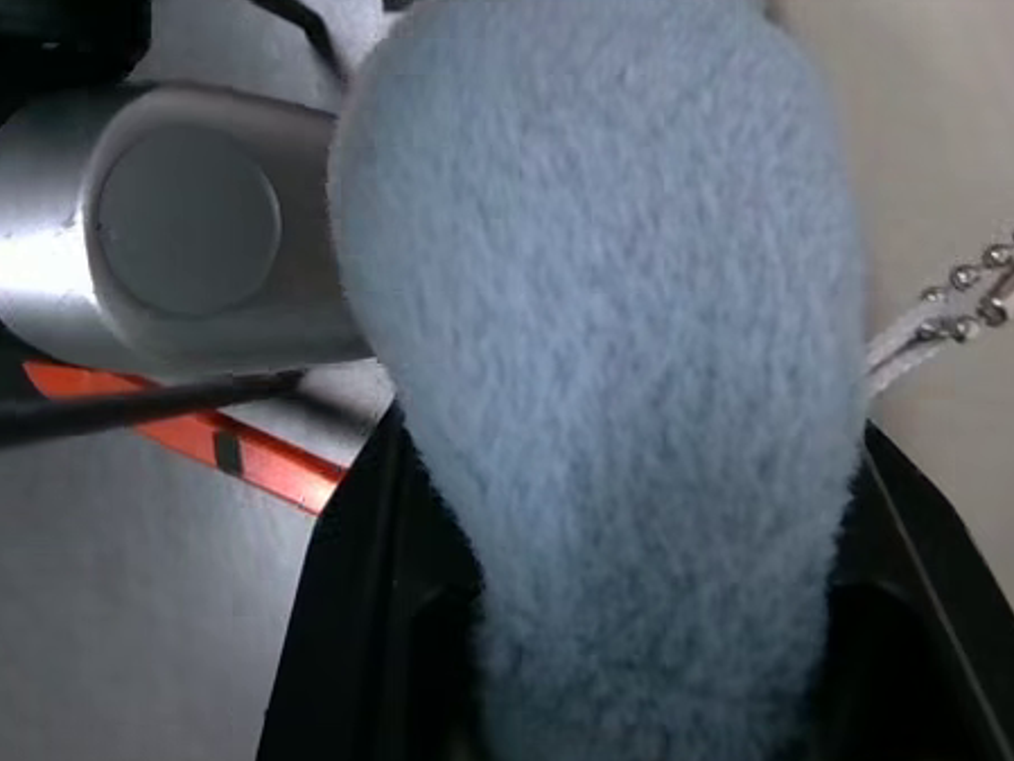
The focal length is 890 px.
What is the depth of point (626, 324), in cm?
6.0
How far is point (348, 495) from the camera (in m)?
0.071
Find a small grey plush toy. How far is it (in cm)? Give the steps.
Pixel: (599, 245)
Endpoints: (399, 385), (864, 273)
Apparent size = √((864 − 399)² + (385 − 273)²) = 478 px
Physical size ≈ 3.5 cm
Distance from the camera = focal length × physical size ÷ apparent size = 890 × 3.5 ÷ 478 = 6.5 cm
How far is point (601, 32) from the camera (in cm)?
6.5
